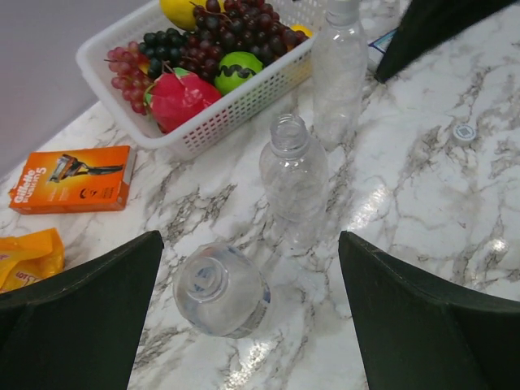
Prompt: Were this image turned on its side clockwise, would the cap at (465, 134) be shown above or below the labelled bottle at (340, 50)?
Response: Below

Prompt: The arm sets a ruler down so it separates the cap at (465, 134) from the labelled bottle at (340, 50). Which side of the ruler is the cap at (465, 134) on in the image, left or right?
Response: Right

